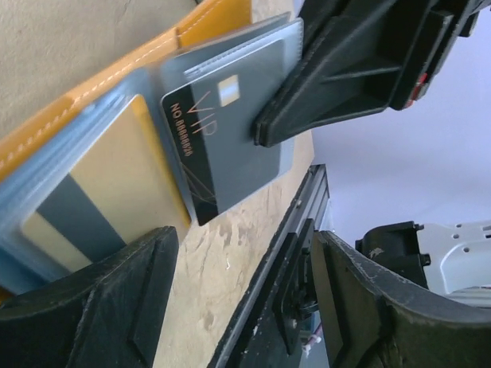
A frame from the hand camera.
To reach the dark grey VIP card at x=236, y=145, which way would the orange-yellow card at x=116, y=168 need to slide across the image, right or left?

right

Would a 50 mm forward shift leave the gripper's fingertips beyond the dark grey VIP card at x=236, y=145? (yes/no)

yes

